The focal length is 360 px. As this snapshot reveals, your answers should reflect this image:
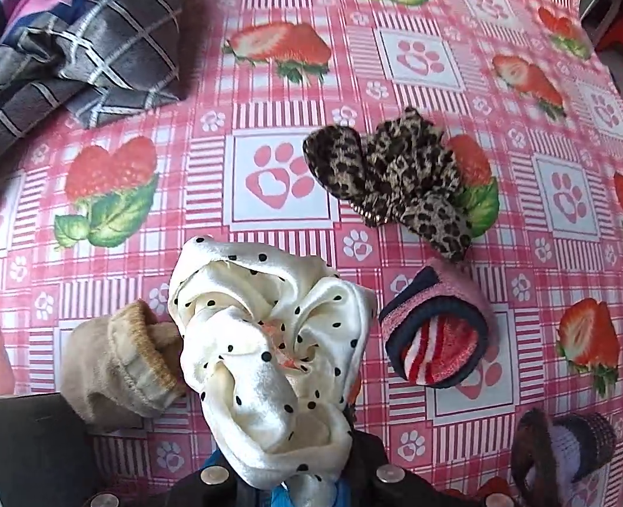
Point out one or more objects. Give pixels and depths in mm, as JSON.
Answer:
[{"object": "rolled beige sock", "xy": [115, 369], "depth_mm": 148}, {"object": "leopard-print scrunchie", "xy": [391, 178], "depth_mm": 198}, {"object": "grey checked blanket", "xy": [56, 54], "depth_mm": 203}]

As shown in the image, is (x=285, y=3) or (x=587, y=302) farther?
(x=285, y=3)

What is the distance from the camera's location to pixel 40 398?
0.143m

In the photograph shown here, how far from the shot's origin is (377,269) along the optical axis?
0.221 metres

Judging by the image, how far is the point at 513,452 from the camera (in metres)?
0.190

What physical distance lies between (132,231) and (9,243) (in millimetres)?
112

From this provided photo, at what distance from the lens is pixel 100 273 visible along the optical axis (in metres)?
0.207

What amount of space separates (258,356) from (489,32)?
1.323 feet

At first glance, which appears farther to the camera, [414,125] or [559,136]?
[559,136]

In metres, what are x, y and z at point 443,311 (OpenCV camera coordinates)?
(0.069, 0.029, 0.180)

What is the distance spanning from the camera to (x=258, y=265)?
107mm

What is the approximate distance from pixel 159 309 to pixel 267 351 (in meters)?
0.149

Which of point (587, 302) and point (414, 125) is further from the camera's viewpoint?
point (587, 302)

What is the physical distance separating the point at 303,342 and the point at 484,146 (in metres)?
0.239

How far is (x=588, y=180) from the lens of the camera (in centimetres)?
26.4

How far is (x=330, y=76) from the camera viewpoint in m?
0.261

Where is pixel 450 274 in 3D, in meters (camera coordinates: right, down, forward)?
(0.081, 0.010, 0.201)

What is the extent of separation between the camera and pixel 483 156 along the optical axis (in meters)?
0.254
